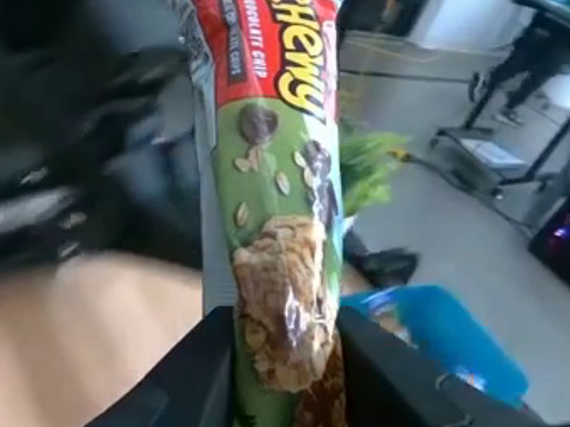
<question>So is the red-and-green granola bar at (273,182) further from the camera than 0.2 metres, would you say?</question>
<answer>No</answer>
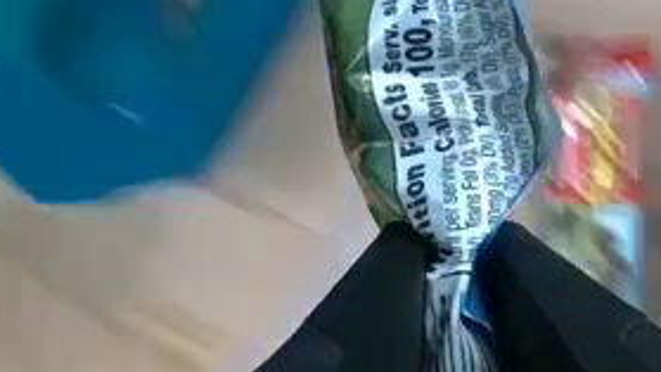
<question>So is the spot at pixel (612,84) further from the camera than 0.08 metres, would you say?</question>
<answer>Yes</answer>
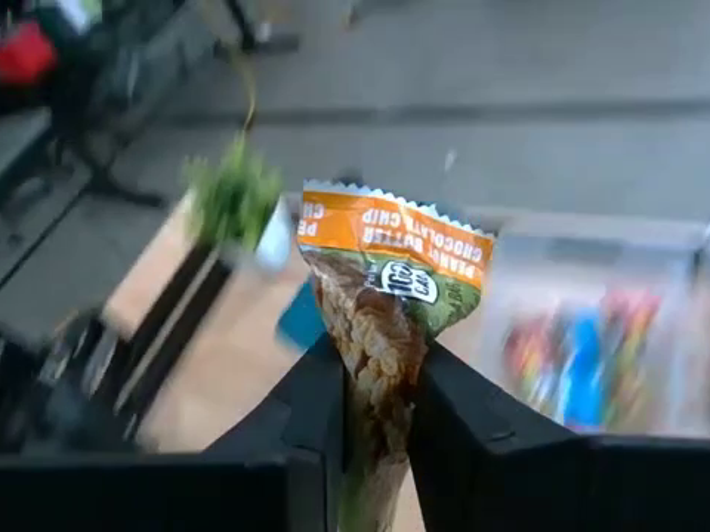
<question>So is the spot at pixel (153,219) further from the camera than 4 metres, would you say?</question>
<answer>No</answer>
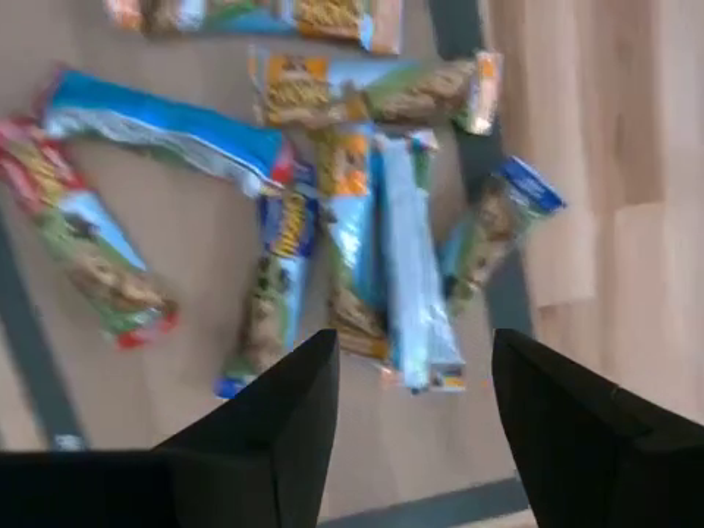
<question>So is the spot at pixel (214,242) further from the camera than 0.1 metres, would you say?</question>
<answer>Yes</answer>
